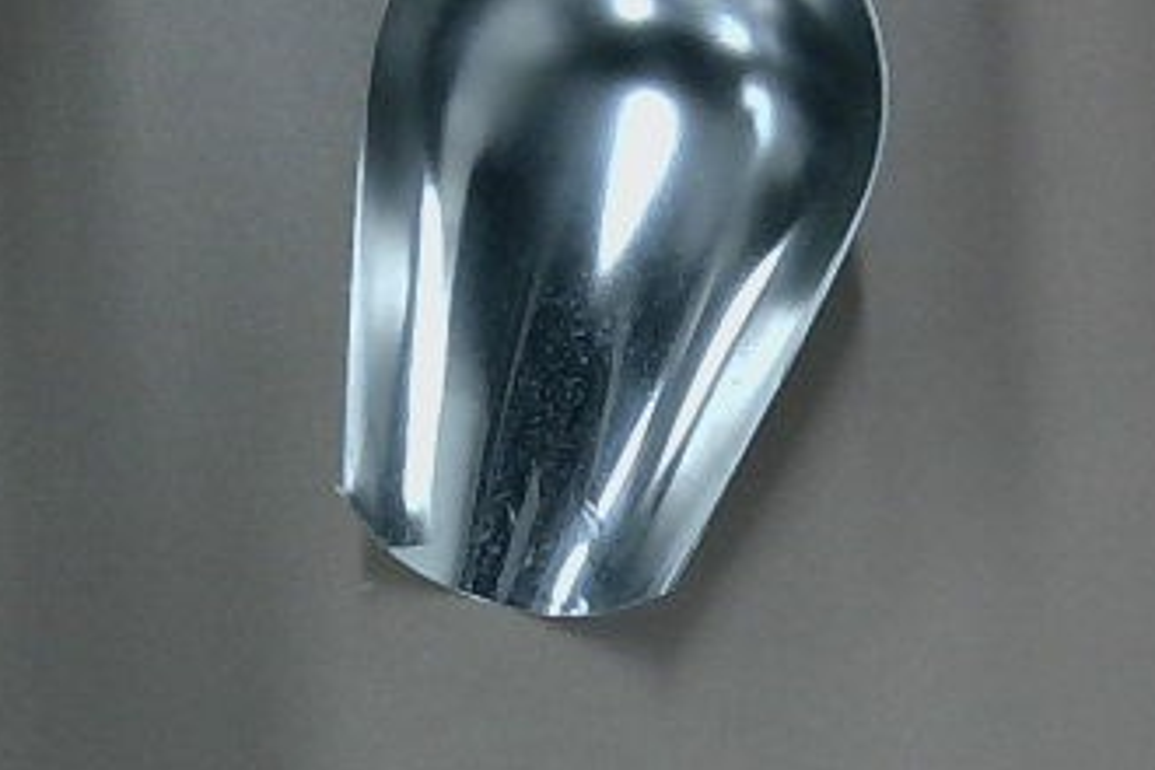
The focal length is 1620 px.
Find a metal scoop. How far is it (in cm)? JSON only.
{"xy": [621, 152], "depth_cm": 31.0}
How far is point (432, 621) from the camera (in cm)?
33.6
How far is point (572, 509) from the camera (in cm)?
31.9
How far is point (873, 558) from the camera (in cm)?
34.1
